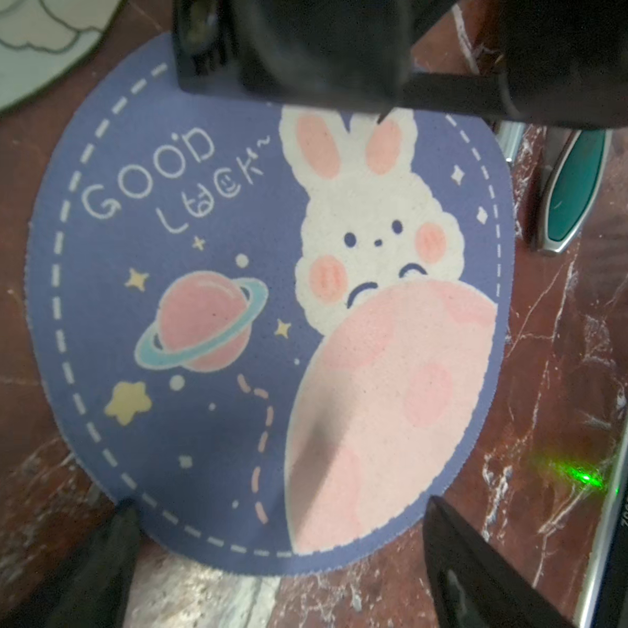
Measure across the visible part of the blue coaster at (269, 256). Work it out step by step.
Real size ≈ 17.7 cm
Edges: (28, 258), (495, 382)
Size in the image = √((495 - 28)² + (382 - 258)²) = 483 px
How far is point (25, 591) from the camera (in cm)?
8.8
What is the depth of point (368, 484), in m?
0.128
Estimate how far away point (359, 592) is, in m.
0.127
